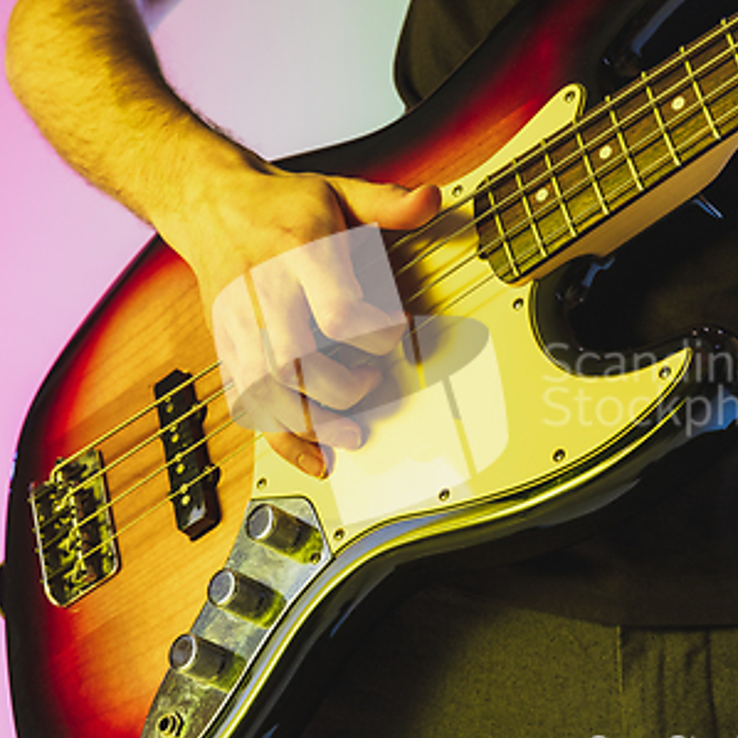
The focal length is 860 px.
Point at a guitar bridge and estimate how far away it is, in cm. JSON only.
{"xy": [75, 529], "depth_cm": 47.8}
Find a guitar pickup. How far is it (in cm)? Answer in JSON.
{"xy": [188, 455], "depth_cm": 45.1}
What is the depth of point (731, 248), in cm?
39.2
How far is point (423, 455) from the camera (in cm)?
39.0
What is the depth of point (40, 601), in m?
0.484
